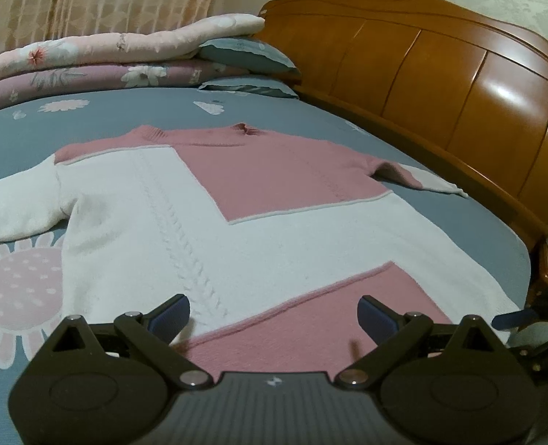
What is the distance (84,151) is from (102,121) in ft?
0.567

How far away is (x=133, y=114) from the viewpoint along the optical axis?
1.539 feet

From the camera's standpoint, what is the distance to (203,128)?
1.527 feet

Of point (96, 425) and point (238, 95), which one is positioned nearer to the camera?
point (96, 425)

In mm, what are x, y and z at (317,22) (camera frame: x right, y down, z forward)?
(197, -925, 990)

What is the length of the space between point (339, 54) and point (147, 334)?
3.688 feet

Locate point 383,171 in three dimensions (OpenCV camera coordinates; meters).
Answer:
(0.198, -0.094, 0.462)

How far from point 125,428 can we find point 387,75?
3.242ft

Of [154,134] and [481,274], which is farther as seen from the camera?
[154,134]

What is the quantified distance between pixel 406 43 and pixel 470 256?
0.780 m

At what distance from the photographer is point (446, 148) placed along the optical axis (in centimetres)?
64.0

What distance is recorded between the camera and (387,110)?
0.779 m

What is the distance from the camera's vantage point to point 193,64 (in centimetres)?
84.9

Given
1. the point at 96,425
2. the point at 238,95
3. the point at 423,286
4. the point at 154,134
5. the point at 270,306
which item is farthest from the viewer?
the point at 238,95

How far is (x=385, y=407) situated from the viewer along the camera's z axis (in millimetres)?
45

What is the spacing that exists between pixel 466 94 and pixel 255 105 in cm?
62.6

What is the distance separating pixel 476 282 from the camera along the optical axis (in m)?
0.263

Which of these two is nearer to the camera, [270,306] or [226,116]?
[270,306]

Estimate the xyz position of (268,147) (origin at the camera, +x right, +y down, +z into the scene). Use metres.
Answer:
(-0.009, -0.124, 0.435)

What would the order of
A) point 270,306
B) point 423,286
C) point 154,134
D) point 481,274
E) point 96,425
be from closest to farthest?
point 96,425, point 270,306, point 423,286, point 481,274, point 154,134

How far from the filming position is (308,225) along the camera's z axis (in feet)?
0.885

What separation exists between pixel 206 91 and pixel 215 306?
2.752ft

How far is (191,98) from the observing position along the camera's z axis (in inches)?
26.49
